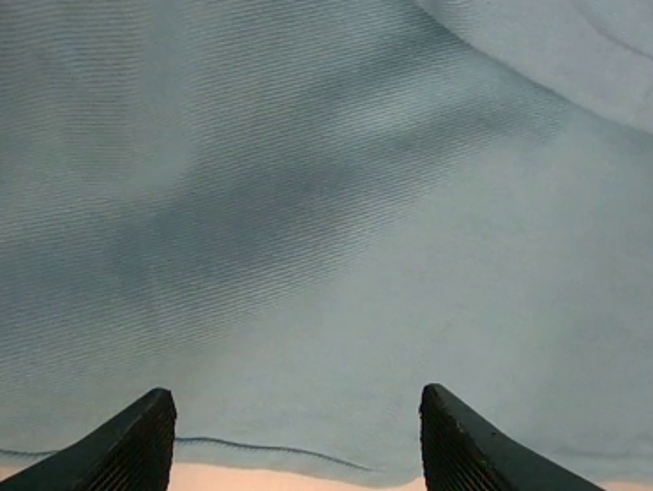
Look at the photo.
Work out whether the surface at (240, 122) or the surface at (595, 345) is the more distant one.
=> surface at (595, 345)
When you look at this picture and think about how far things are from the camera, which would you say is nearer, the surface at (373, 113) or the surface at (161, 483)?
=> surface at (161, 483)
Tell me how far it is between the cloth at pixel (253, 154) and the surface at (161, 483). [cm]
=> 11.9
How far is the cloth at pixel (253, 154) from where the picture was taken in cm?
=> 22.2
